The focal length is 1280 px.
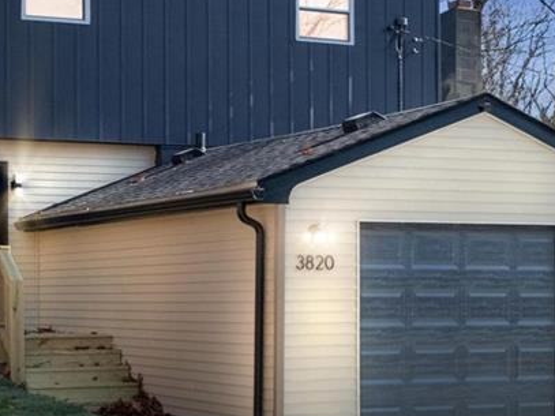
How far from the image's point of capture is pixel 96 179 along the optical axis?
1824cm

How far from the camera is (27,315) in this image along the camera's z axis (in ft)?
59.0

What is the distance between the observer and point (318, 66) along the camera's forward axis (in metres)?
19.7

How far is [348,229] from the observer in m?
12.8

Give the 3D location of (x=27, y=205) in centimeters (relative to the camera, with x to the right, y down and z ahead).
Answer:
(-349, -4, 1773)

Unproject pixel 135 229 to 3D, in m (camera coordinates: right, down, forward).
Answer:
(-1.70, 0.26, 15.29)

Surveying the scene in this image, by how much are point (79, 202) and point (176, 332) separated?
3.52 m

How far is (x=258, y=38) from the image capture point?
63.2ft

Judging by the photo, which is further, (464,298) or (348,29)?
(348,29)

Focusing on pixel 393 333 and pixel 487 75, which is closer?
pixel 393 333

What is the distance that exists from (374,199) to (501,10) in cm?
1845

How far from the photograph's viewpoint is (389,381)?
42.7 ft

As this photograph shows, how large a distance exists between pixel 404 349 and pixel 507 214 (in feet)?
6.00

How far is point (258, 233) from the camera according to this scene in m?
12.5

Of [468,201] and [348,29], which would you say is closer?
[468,201]

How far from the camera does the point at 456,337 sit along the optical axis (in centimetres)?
1339

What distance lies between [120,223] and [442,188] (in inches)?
171

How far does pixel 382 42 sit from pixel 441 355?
26.3 feet

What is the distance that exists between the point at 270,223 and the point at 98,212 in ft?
11.5

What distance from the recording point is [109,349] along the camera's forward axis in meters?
15.9

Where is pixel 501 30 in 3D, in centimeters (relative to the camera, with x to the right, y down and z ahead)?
(522, -416, 3023)

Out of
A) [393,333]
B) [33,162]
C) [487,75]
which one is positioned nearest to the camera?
[393,333]

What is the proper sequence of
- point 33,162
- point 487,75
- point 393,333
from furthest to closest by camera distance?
point 487,75 → point 33,162 → point 393,333
